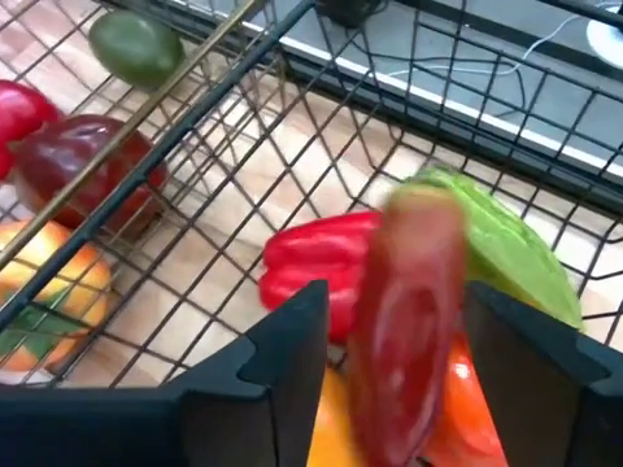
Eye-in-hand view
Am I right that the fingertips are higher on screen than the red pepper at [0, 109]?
no

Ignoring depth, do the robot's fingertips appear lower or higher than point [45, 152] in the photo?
lower

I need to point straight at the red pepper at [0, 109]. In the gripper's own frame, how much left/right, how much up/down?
left by 9.5 inches, up by 1.4 inches

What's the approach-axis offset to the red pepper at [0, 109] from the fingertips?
about 7.0 inches

